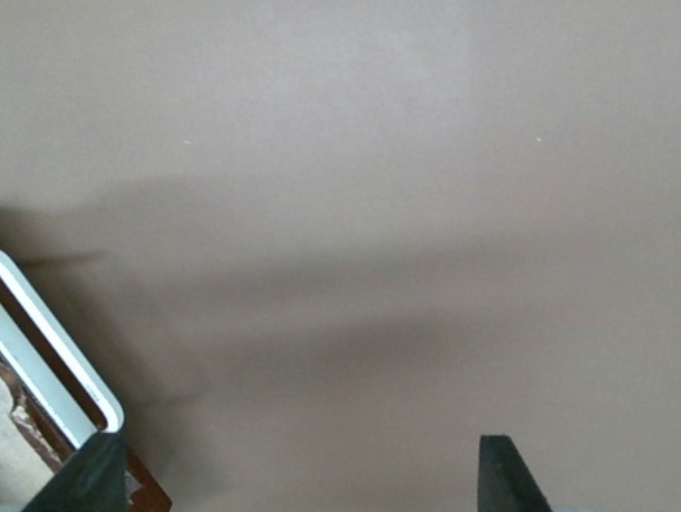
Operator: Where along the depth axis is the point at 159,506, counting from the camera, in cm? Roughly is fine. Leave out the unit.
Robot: 57
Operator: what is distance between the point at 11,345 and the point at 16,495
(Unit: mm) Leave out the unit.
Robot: 141
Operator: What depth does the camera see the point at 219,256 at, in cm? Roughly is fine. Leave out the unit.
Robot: 59
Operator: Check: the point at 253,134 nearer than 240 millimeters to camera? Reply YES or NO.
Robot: NO.
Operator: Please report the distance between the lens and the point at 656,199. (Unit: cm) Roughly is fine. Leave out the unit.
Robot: 58
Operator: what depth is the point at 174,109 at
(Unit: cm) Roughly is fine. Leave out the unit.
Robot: 56
